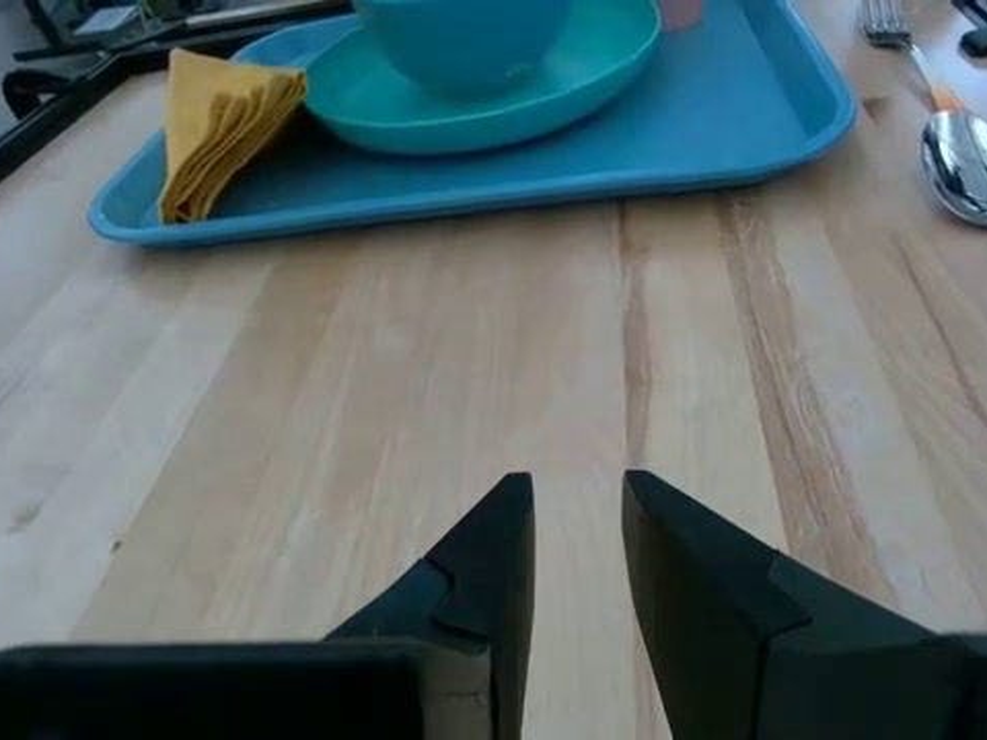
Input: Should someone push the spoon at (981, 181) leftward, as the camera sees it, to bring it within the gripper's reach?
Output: yes
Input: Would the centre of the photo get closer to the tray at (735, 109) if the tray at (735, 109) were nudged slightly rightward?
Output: no
